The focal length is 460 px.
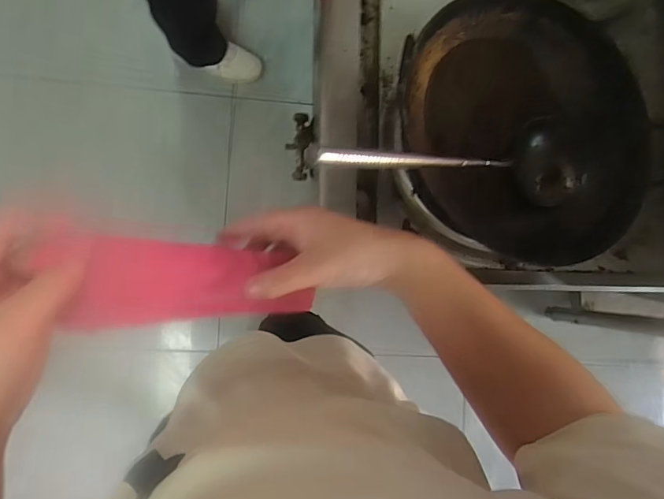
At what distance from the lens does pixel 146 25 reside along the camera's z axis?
138.9cm

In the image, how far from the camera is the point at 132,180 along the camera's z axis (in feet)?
4.873

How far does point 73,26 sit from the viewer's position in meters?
1.363

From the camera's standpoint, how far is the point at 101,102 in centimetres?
142.2

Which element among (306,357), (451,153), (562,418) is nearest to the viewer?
(562,418)

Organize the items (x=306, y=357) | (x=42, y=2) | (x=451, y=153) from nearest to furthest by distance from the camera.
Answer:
(x=306, y=357)
(x=451, y=153)
(x=42, y=2)

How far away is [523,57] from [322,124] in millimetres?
318

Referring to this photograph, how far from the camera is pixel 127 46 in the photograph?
1.399m

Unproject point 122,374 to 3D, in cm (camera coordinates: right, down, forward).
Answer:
(-59.9, 35.8, 131.1)

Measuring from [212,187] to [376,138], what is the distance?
2.916ft

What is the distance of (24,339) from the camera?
283 millimetres

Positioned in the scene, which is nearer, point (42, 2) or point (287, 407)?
point (287, 407)

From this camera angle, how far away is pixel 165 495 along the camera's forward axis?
0.300 m

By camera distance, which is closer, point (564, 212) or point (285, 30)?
point (564, 212)

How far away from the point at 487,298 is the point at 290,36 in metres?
1.433

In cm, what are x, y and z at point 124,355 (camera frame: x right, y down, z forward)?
(-59.2, 30.3, 130.4)

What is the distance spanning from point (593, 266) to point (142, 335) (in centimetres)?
115.5

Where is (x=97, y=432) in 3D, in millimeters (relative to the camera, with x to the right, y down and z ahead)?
(-673, 525, 1315)

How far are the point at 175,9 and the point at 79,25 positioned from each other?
376 millimetres

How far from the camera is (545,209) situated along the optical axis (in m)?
0.742

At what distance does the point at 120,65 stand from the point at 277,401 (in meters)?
1.384

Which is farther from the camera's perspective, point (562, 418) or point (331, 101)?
point (331, 101)

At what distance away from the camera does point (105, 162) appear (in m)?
1.458
